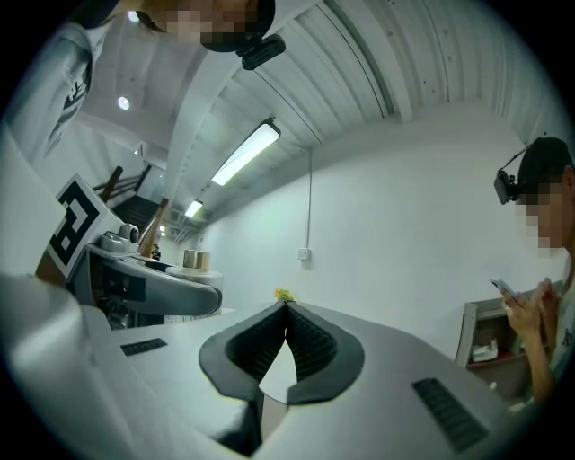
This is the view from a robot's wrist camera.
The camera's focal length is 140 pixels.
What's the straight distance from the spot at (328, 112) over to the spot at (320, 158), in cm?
about 47.3 centimeters

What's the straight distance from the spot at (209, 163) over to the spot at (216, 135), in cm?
about 54.8 centimeters

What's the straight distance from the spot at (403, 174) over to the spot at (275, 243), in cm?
about 121.2 centimeters

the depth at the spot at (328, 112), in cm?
about 105.1 centimeters

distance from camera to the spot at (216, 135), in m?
about 1.310 meters

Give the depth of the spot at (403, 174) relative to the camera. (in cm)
about 72.6 centimeters

